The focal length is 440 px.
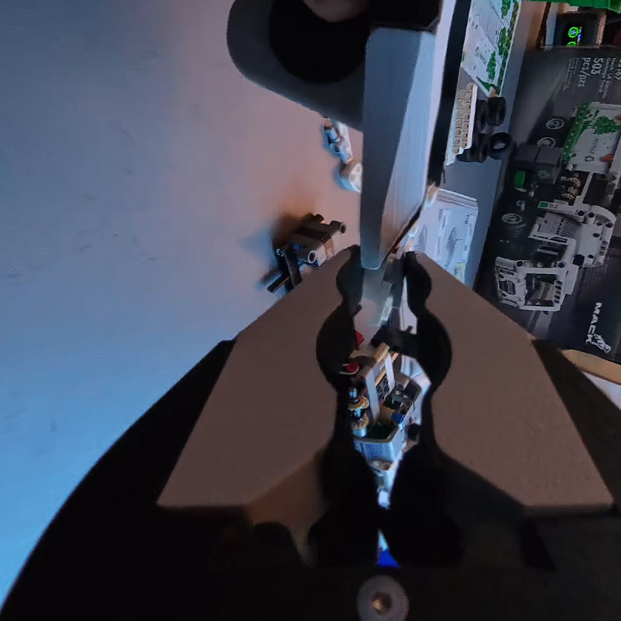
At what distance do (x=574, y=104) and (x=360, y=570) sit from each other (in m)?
0.591

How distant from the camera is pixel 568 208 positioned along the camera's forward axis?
49.6 centimetres

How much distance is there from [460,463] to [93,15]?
0.183m

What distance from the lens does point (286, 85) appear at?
0.120 m

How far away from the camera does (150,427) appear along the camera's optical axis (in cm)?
8.2

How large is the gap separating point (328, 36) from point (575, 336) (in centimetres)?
53.8

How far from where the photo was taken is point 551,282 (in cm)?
52.5

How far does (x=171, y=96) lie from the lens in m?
0.191

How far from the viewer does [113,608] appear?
0.059m

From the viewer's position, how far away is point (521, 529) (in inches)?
2.29

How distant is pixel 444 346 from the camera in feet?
0.298

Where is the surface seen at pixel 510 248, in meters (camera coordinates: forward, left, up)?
(0.550, -0.271, 0.083)

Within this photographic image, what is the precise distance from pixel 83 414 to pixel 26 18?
14.1 centimetres

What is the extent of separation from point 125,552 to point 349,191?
0.879ft

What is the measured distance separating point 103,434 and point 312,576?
18.1 centimetres

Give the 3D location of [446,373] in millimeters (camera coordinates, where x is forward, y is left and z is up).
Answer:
(83, -27, -12)

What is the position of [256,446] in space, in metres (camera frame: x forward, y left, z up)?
(0.075, 0.008, -0.022)

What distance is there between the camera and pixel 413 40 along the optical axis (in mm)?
93
